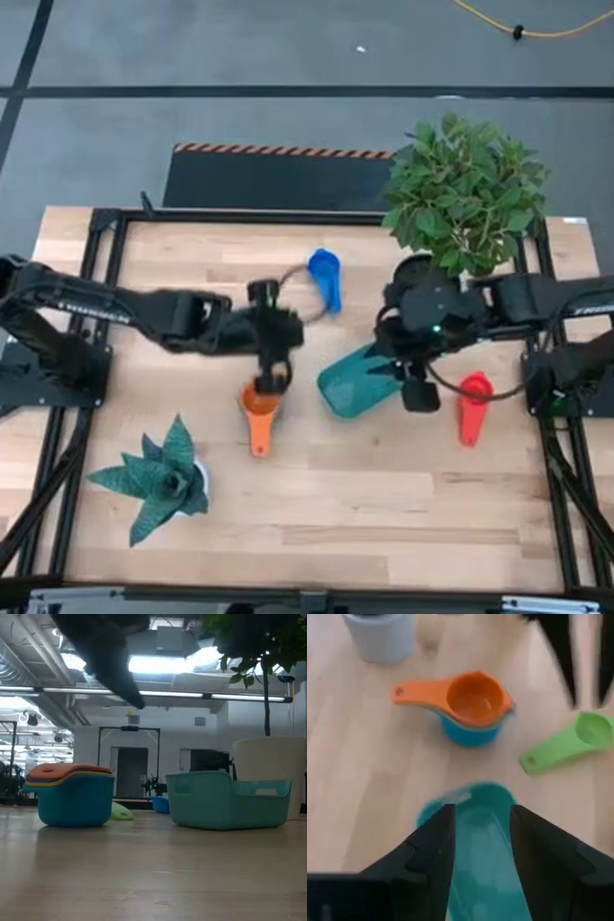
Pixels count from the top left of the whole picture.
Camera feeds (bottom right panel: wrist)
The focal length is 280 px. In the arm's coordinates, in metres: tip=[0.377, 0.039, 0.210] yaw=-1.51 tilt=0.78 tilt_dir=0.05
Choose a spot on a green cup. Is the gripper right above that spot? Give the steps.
Green cup: at (572, 742)
Where the gripper would land: (465, 863)
Error right in the picture ≈ 0.136 m
Error up in the picture ≈ 0.143 m
Picture right, in the arm's axes = (cos(yaw), sin(yaw)) = (cos(-1.51), sin(-1.51)) = (0.061, -0.998)
Picture up, in the arm's axes = (-sin(yaw), cos(yaw)) = (0.998, 0.061)
Move = error right × picture right + error up × picture up = 0.136 × (0.061, -0.998) + 0.143 × (0.998, 0.061) = (0.151, -0.127) m
Target = tip + move = (0.377, 0.039) + (0.151, -0.127) = (0.528, -0.088) m
Distance to move = √(0.151² + (-0.127)²) = 0.197 m
Lined up (within 0.02 m)? 0.197 ≥ 0.02, so no
